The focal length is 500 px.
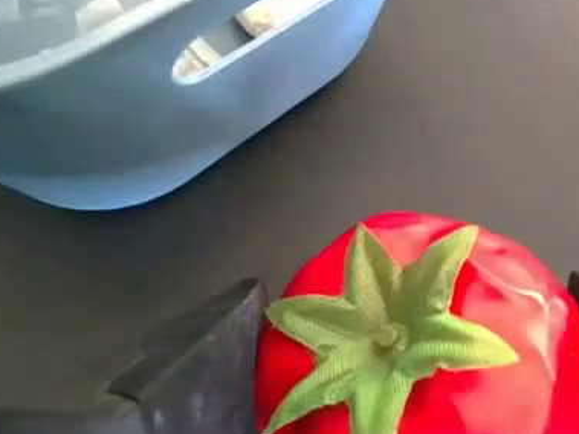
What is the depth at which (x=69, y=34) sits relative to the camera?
17.0cm

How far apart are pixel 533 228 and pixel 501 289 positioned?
0.08 m

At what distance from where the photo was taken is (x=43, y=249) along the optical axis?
15.0 cm

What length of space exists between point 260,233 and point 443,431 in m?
0.09

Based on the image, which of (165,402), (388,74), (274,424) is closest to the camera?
(165,402)

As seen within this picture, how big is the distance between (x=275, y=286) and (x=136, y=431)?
0.274 feet

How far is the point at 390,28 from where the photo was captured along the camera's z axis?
0.17m

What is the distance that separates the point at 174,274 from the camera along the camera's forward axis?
146 millimetres

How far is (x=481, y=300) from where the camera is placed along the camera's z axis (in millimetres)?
81

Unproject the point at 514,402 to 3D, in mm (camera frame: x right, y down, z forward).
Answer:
(35, 29, 73)

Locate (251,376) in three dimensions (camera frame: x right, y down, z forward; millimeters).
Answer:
(-7, 30, 96)

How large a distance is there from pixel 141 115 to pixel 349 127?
0.247 feet

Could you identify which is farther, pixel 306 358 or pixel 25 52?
pixel 25 52

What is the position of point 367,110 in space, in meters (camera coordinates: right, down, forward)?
(0.026, -0.035, 0.163)

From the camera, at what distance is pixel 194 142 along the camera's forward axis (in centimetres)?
13.3

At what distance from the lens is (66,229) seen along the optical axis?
0.15 m

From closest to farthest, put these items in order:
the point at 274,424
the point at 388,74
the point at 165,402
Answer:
the point at 165,402 < the point at 274,424 < the point at 388,74

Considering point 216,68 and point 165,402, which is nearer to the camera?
point 165,402

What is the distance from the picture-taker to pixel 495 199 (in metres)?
0.15

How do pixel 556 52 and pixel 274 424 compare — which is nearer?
pixel 274 424

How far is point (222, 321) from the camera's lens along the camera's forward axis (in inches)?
3.32

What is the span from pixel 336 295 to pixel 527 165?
0.317 feet
